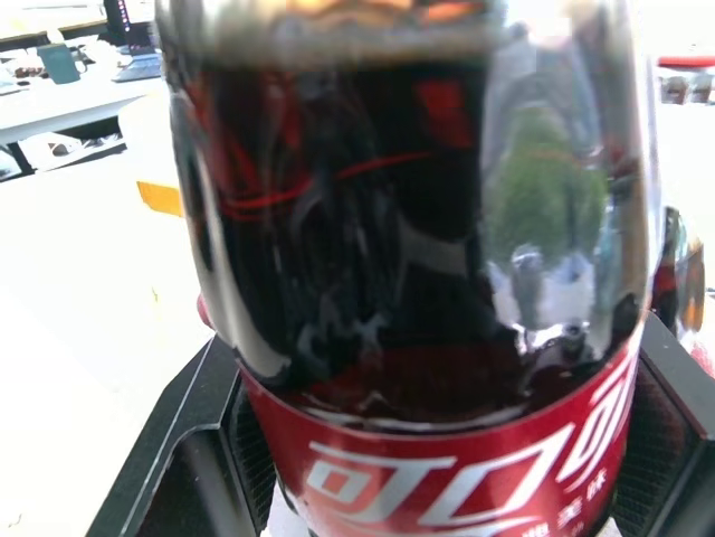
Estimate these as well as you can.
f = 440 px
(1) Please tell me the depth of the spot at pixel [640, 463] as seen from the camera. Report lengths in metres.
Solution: Approx. 0.063 m
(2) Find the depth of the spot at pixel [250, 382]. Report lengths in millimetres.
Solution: Approx. 61 mm
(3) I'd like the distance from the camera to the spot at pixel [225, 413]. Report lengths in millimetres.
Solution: Approx. 63 mm
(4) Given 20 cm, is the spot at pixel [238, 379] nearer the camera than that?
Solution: Yes
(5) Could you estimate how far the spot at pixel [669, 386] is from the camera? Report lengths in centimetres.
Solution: Approx. 6.1 cm
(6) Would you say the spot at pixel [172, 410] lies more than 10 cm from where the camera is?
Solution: No
